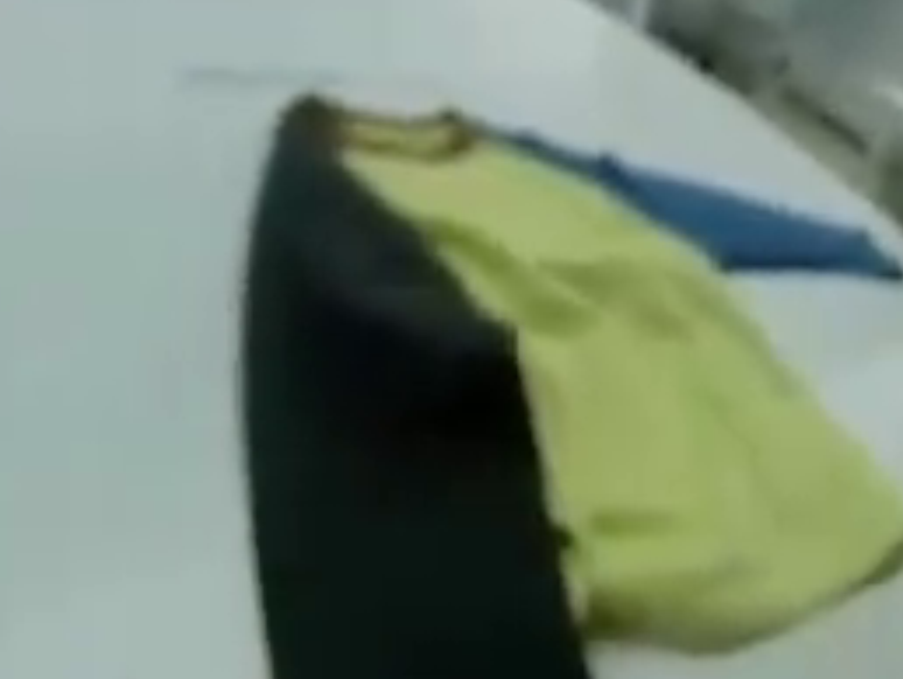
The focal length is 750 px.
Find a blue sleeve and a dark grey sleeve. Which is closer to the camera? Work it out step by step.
Blue sleeve: pixel (747, 218), depth ≈ 60.4 cm
Dark grey sleeve: pixel (414, 523), depth ≈ 24.7 cm
Comparison: 24.7 < 60.4
Closer: dark grey sleeve
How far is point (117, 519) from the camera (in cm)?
21.7
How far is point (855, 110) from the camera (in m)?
4.55
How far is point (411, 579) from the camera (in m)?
0.23
